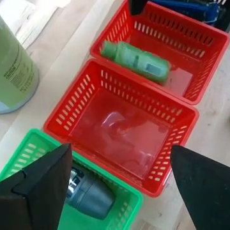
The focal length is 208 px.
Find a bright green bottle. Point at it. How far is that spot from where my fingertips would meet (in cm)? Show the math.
Where the fingertips would meet: pixel (121, 152), depth ≈ 11.0 cm
Bright green bottle: pixel (136, 58), depth ≈ 29.1 cm
Forward = object depth - fingertip depth = 29.1 - 11.0 = 18.1 cm
Right of the fingertips ≈ 3.7 cm
Down from the fingertips ≈ -10.1 cm
Distance = sqrt(forward^2 + right^2 + down^2) = sqrt(18.1^2 + 3.7^2 + (-10.1)^2) = 21.1 cm
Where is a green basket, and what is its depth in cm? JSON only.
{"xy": [29, 149], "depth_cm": 25.2}
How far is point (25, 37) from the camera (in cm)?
35.6
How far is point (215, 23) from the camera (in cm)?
32.7
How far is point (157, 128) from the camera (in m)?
0.291
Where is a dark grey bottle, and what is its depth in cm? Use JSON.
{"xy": [88, 194], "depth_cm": 23.5}
